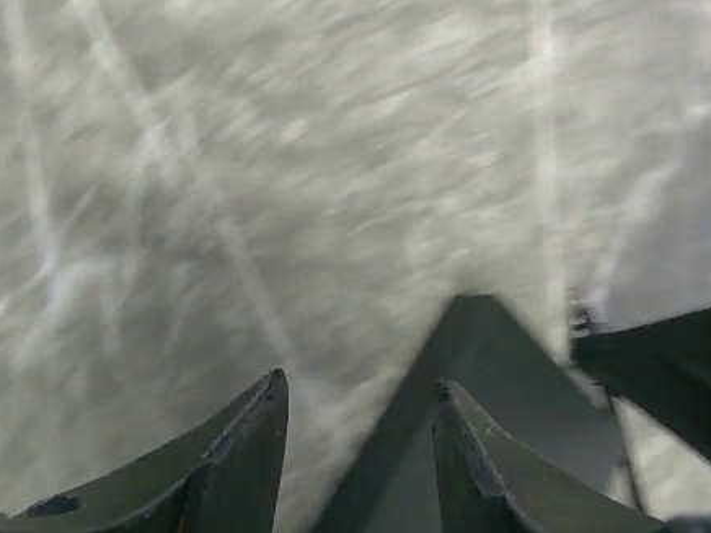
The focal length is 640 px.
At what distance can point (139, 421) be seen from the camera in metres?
0.180

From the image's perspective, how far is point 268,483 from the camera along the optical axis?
12.7 centimetres

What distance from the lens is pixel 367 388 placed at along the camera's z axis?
220 millimetres

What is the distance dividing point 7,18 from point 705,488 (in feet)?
1.218

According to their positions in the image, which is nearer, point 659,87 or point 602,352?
point 602,352

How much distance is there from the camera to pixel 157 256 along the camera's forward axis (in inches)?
7.32

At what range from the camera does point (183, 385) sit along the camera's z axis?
0.187 metres

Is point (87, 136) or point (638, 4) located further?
point (638, 4)

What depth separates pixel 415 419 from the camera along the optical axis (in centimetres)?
21.0

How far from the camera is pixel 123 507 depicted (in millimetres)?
74

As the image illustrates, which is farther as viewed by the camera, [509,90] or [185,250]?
[509,90]

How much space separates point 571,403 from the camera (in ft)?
0.787

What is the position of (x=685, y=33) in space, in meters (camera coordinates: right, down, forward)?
(0.178, -0.125, 0.343)

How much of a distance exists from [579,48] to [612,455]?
182 mm

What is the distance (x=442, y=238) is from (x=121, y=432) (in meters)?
0.131

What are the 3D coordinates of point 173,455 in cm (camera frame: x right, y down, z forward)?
(-2.7, 2.8, 9.5)

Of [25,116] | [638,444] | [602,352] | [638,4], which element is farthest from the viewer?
[638,4]

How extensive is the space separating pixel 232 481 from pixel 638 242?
0.268 m

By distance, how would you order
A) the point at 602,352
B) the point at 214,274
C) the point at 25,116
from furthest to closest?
1. the point at 602,352
2. the point at 214,274
3. the point at 25,116

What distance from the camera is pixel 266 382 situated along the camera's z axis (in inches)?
5.45

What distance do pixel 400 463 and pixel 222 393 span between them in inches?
2.34

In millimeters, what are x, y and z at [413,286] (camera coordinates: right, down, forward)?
(21, 8, 234)

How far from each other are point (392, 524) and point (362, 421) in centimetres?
3.7
